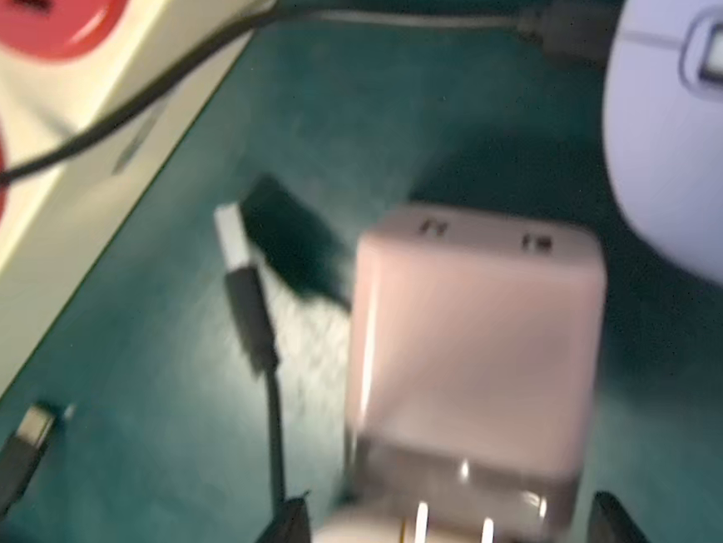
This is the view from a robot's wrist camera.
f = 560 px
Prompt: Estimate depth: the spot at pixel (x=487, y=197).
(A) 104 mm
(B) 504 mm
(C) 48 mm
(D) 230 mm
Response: (A)

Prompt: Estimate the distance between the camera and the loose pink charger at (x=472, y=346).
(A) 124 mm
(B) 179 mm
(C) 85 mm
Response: (C)

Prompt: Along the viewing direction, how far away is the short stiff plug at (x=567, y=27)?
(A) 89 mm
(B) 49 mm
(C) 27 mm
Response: (A)

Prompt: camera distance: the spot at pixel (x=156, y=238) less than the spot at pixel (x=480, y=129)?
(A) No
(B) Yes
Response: (A)

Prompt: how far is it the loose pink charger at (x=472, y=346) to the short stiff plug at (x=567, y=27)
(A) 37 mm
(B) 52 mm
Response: (B)

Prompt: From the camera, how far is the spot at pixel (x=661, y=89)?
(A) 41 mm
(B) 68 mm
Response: (B)

